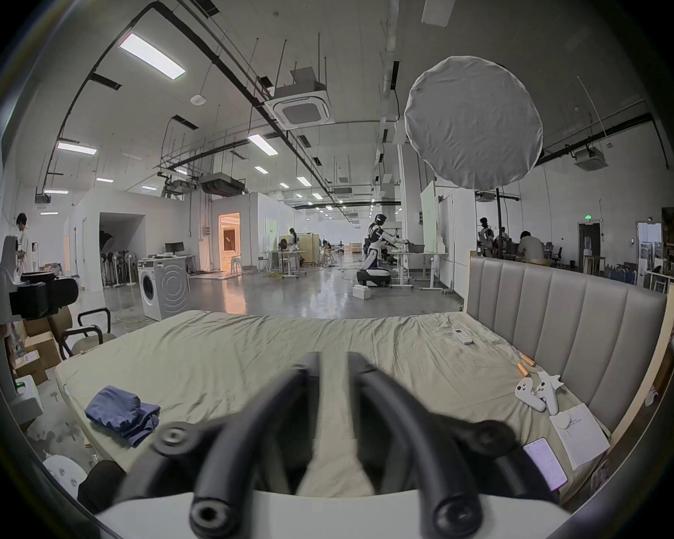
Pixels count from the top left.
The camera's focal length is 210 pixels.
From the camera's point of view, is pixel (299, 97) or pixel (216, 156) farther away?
pixel (216, 156)

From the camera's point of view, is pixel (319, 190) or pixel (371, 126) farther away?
pixel (319, 190)

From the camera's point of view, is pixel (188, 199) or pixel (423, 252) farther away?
pixel (188, 199)

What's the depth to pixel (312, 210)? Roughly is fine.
7.7 m

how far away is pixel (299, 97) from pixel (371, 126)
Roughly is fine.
4.4 m

